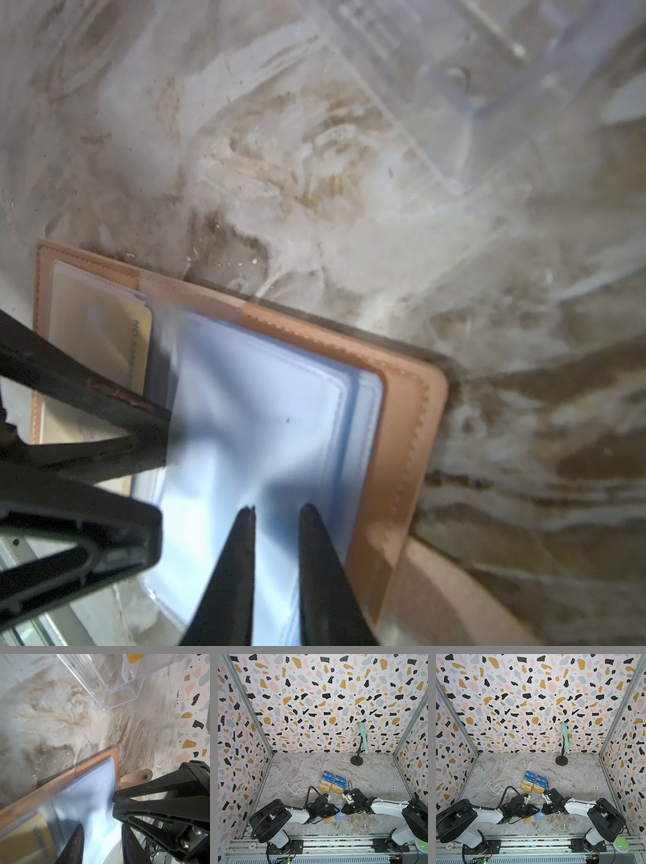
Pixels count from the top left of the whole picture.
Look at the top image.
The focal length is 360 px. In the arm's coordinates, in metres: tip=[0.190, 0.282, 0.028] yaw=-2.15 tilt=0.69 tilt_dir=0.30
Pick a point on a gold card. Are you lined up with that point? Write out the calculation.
Gold card: at (115, 346)
Spot straight below the gripper: (287, 515)
Offset right in the image ≈ -0.073 m
Offset up in the image ≈ 0.040 m
Image right, in the arm's axes = (cos(yaw), sin(yaw)) = (cos(-2.15), sin(-2.15)) = (-0.547, -0.837)
Image up, in the arm's axes = (-sin(yaw), cos(yaw)) = (0.837, -0.547)
Move = offset right × image right + offset up × image up = -0.073 × (-0.547, -0.837) + 0.040 × (0.837, -0.547) = (0.073, 0.039) m
Target = tip + move = (0.190, 0.282) + (0.073, 0.039) = (0.263, 0.321) m
Length of the move = √(0.073² + 0.039²) = 0.083 m
Lined up (within 0.02 m)? 0.083 ≥ 0.02, so no
